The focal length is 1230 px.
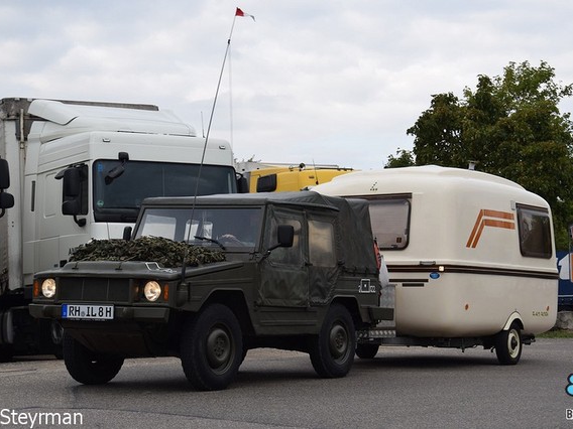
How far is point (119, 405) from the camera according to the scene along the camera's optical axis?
1105 centimetres

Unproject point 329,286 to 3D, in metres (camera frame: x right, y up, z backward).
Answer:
(0.50, -0.84, -14.39)

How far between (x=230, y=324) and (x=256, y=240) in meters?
1.17

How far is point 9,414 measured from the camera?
33.3 feet

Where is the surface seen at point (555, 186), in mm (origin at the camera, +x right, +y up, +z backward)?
(9863, 1018, -45194)

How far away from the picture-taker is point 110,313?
1195 cm

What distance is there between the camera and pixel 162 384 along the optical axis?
13419 millimetres

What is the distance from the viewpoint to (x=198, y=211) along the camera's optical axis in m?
14.0

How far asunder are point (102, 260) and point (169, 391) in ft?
4.90

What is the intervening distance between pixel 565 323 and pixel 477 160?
17097mm

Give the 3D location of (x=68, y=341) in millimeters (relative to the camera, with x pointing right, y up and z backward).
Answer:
(-2299, -1343, -13013)

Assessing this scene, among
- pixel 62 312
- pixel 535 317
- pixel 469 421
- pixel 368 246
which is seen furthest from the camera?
pixel 535 317

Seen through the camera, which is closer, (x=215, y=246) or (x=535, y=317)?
(x=215, y=246)

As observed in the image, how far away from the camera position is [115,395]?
1204cm

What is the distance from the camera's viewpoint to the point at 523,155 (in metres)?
45.0

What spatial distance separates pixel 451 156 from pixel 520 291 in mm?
28651

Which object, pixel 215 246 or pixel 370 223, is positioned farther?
pixel 370 223

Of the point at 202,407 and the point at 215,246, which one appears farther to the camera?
the point at 215,246

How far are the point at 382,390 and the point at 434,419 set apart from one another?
275cm

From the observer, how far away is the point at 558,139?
159ft

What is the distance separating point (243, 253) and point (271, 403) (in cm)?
233

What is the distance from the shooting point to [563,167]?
46.1 meters

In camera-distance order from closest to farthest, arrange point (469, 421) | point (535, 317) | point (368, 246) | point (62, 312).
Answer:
1. point (469, 421)
2. point (62, 312)
3. point (368, 246)
4. point (535, 317)
